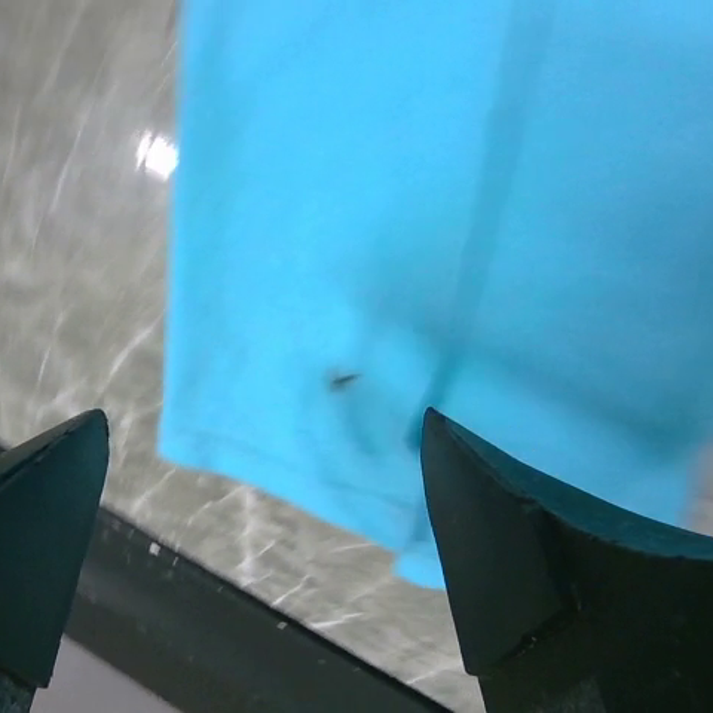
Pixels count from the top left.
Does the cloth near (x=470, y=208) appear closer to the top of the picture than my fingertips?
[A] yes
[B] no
A
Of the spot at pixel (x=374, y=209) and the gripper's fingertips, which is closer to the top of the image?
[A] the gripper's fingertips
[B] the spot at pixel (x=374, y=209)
B
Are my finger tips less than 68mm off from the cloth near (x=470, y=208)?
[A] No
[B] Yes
A
